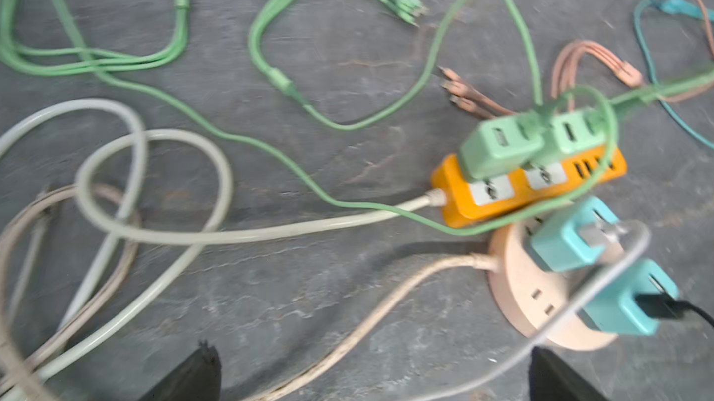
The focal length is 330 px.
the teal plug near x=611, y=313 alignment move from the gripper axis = 14.8cm to the right, 7.6cm down
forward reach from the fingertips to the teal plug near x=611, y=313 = 8.4cm
